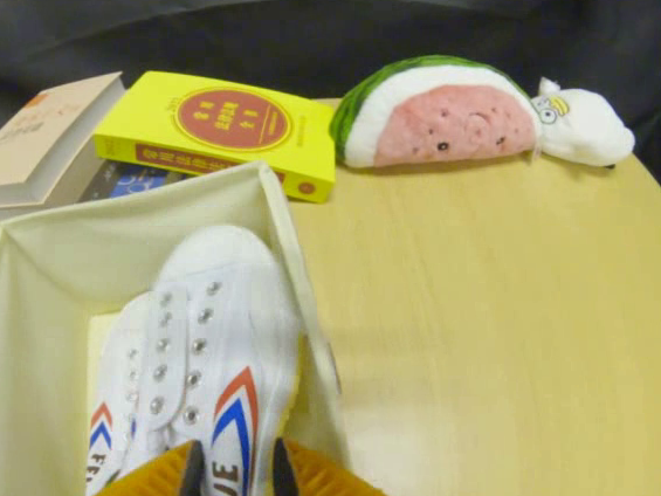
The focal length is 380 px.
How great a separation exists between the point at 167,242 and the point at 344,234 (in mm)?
195

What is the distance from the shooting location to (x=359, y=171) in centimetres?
46.3

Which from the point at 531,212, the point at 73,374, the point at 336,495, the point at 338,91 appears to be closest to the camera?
the point at 336,495

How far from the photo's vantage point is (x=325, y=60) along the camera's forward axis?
24.13 inches

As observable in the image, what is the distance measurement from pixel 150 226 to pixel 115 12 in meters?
0.562

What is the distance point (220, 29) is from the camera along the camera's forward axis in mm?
532

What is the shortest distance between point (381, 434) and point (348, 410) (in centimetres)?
3.8

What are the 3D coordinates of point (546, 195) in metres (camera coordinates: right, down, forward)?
(0.309, -0.089, 0.461)

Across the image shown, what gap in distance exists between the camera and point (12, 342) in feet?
0.592

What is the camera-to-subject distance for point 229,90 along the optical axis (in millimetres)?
442

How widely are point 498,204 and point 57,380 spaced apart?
0.515 metres

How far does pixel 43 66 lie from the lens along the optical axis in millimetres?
475

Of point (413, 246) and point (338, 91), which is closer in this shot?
point (413, 246)

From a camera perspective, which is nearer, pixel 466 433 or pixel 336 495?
pixel 336 495

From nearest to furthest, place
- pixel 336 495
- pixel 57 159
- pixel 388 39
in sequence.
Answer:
pixel 336 495
pixel 57 159
pixel 388 39

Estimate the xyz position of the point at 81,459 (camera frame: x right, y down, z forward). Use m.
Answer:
(-0.186, 0.190, 0.200)

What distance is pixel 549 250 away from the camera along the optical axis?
0.395 meters

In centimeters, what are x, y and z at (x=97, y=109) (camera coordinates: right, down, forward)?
(-29.8, -22.6, 40.5)

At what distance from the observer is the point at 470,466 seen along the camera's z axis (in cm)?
24.3

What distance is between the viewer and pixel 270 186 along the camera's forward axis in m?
0.211

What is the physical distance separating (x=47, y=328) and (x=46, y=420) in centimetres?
8.5

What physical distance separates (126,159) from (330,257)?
0.259 metres

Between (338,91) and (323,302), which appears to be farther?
(338,91)
